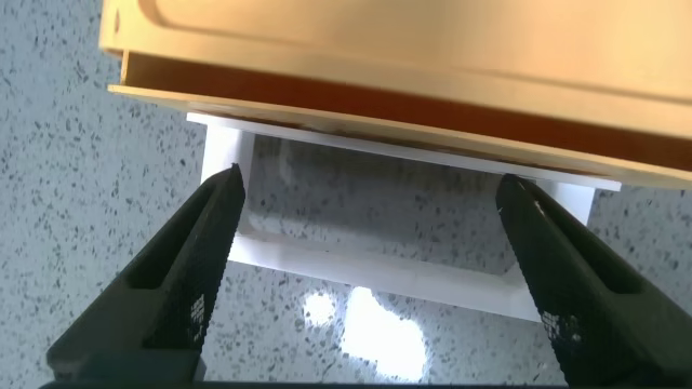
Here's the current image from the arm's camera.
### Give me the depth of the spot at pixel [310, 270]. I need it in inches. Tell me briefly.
6.1 inches, roughly.

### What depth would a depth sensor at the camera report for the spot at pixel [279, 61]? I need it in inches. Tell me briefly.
The camera is 3.9 inches from the spot at pixel [279, 61].

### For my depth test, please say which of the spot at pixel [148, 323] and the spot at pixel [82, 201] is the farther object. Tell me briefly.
The spot at pixel [82, 201] lies farther out.

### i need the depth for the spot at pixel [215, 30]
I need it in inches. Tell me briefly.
It's 4.0 inches away.

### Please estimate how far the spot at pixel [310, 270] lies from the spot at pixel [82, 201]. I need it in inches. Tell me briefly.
I get 5.5 inches.

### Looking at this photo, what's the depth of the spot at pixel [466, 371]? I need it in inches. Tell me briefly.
Close to 7.0 inches.

